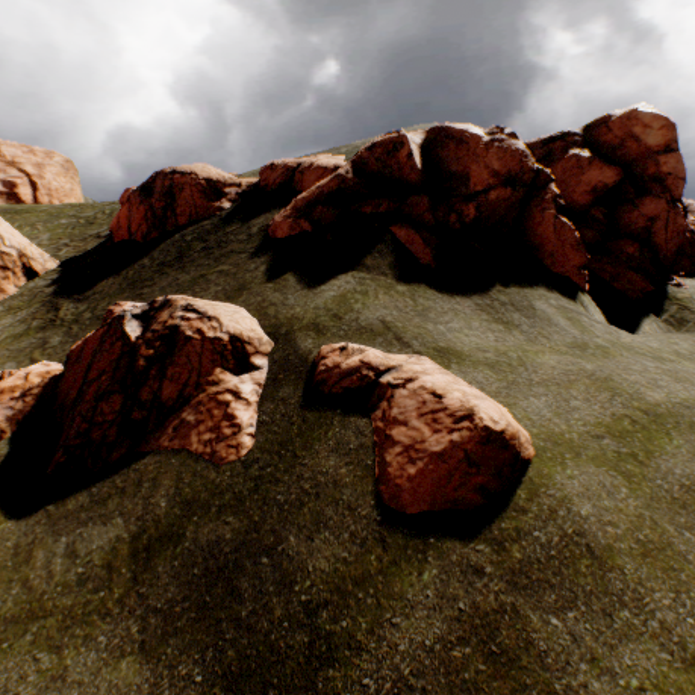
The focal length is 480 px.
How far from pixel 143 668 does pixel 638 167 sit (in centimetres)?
2627

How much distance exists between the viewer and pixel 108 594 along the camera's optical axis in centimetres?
823

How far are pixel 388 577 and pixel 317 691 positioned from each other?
1.64 metres

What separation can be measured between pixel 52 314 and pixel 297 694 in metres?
17.5

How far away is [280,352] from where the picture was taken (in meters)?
11.9

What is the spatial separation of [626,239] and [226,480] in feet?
69.1

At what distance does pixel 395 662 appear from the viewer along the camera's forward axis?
6.42m

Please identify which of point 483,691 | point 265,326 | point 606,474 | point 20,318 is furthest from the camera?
point 20,318

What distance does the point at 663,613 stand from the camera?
6790 millimetres

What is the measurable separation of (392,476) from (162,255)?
15.8 meters

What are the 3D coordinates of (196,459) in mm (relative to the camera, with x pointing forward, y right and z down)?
(10077, -3113, 2262)

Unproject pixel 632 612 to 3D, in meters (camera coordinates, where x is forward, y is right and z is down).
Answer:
(6.78, 3.82, 3.53)

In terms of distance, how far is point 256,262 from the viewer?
16.1 m

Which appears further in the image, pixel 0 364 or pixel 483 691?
pixel 0 364

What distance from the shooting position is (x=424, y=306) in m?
13.3

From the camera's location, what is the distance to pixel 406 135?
1671 cm

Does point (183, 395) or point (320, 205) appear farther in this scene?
point (320, 205)

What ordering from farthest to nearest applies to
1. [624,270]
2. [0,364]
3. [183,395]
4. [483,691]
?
[624,270]
[0,364]
[183,395]
[483,691]

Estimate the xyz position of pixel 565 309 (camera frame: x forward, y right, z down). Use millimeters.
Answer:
(15386, 6907, -1251)

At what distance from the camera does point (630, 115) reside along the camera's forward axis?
22331 millimetres

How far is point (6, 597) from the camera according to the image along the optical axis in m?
8.51

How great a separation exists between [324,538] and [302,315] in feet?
20.9

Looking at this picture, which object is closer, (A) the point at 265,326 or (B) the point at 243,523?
(B) the point at 243,523
